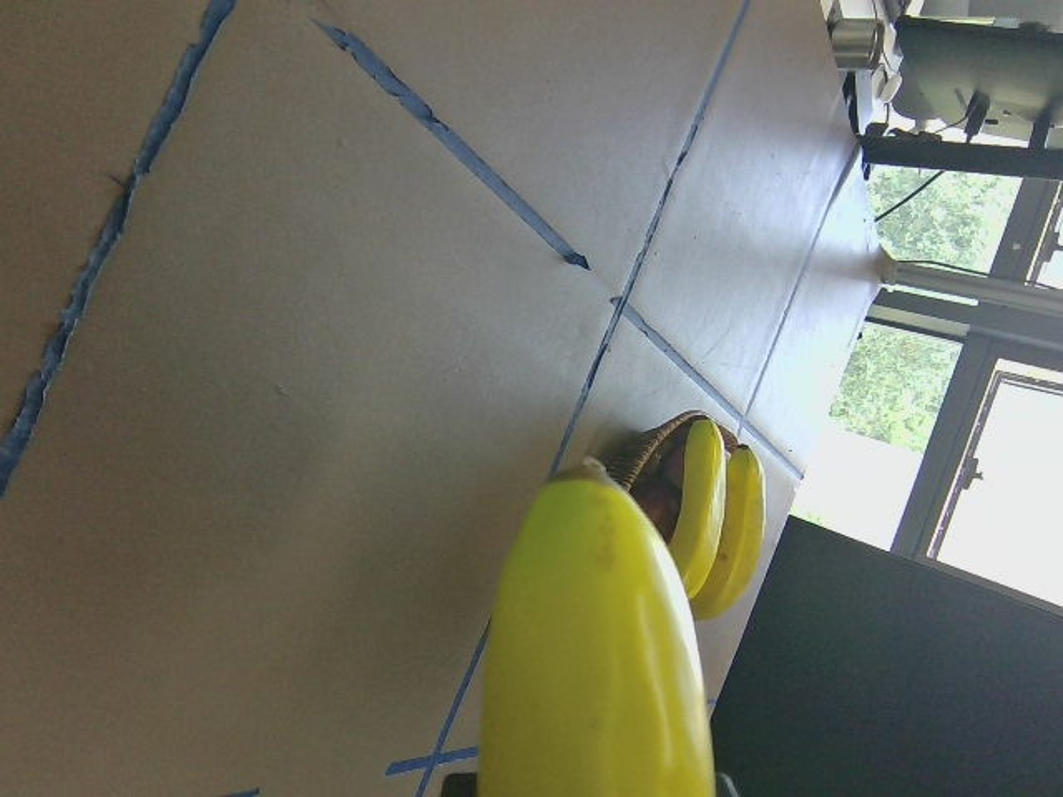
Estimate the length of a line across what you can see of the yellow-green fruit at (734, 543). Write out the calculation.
Real size ~ 15.2 cm
Edge pixels: (715, 616), (757, 460)
Size in the image = sqrt((757 - 715)**2 + (616 - 460)**2) = 162 px
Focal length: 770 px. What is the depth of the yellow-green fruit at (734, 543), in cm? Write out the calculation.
Distance from the camera = focal length * real size / size in the image = 770 * 15.2 / 162 = 72.2 cm
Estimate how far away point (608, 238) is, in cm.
59.6
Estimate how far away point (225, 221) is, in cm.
33.8
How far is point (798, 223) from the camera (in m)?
0.927
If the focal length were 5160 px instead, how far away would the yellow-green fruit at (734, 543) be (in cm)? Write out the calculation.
Distance from the camera = focal length * real size / size in the image = 5160 * 15.2 / 162 = 484.1 cm
